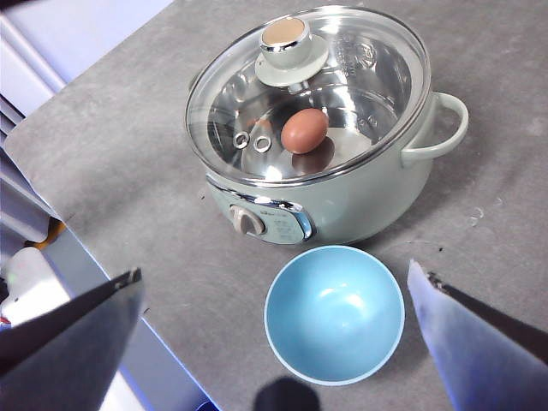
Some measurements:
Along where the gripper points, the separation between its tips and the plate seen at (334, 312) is 8 inches.
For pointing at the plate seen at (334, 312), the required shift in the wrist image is down.
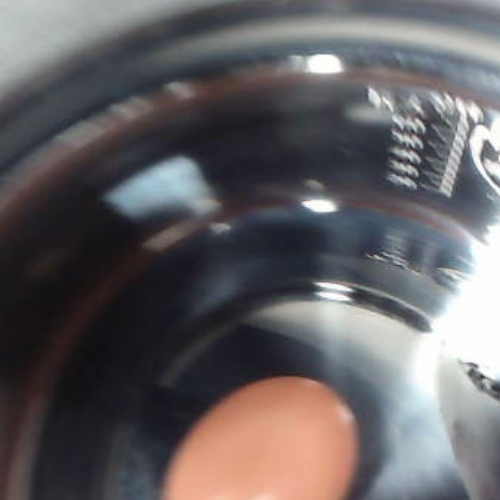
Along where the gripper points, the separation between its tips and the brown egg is 1 inch.
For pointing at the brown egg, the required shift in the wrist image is down.
